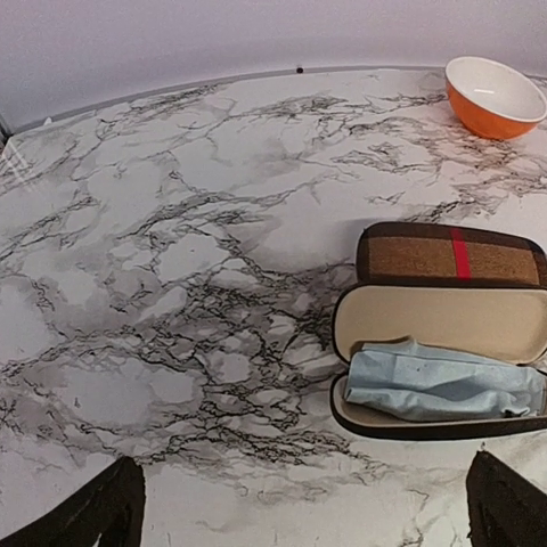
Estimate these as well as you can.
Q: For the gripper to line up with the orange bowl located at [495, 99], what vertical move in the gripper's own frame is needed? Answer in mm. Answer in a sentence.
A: In the end effector frame, the vertical misalignment between the approach axis and the orange bowl is 122 millimetres up.
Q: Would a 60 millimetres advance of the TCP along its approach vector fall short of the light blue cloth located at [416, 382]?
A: Yes.
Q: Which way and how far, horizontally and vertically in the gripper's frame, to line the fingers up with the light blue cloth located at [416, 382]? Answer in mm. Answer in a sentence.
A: The sideways and vertical offset from the gripper's axis to the light blue cloth located at [416, 382] is 71 millimetres to the right and 67 millimetres down.
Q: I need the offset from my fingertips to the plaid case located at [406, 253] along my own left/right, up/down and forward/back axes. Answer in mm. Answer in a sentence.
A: In gripper coordinates, the offset from the fingertips to the plaid case is 68 millimetres to the right, 0 millimetres up and 172 millimetres forward.
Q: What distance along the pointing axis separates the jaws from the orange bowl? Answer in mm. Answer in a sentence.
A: The axial distance from the jaws to the orange bowl is 360 millimetres.
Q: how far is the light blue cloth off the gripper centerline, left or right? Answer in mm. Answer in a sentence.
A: Compared with the fingertips, the light blue cloth sits off to the side by 71 millimetres to the right.
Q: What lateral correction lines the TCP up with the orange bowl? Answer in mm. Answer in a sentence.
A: To line the gripper up with the orange bowl, it needs to move 220 millimetres to the right.
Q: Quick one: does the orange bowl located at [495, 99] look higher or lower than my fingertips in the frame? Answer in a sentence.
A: The orange bowl located at [495, 99] is higher in the frame.
